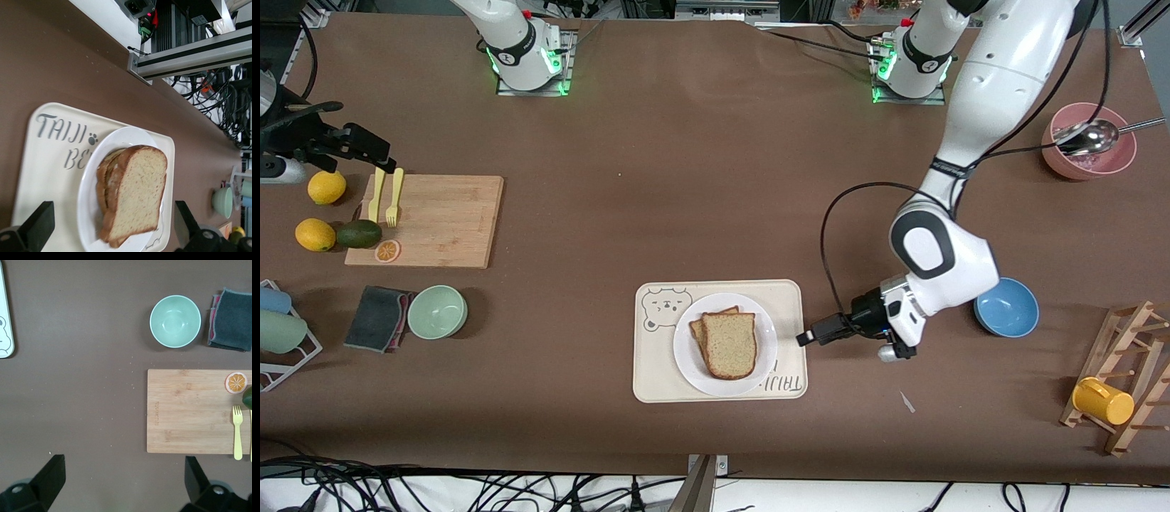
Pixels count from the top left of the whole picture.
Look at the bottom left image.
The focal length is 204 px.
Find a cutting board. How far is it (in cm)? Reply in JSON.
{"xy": [206, 413], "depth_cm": 55.1}
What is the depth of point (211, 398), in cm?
54.3
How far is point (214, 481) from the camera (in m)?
0.592
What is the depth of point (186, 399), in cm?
54.7
